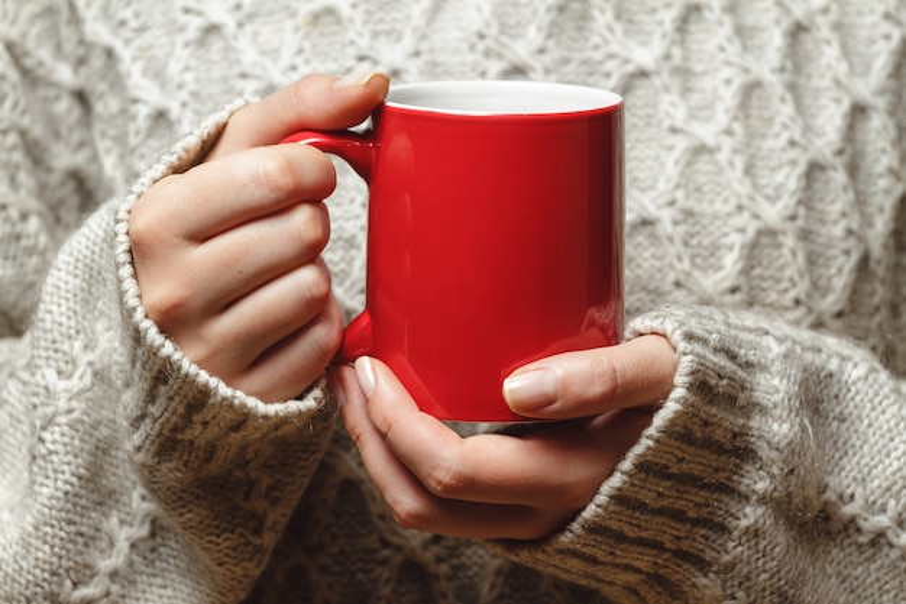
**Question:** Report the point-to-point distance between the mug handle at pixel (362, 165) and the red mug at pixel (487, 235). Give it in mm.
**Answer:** The red mug at pixel (487, 235) lies at a distance from the mug handle at pixel (362, 165) of about 51 millimeters.

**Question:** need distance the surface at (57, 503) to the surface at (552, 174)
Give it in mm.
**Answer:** The distance from the surface at (57, 503) to the surface at (552, 174) is 239 millimeters.

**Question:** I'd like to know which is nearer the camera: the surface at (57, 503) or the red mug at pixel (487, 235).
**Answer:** For the surface at (57, 503) versus the red mug at pixel (487, 235), closer to the camera is the red mug at pixel (487, 235).

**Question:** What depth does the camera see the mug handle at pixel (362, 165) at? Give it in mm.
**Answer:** By my estimate, the mug handle at pixel (362, 165) is 553 millimeters from the camera.

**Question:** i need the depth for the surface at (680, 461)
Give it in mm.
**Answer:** Looking through the camera, the surface at (680, 461) is about 582 millimeters away.

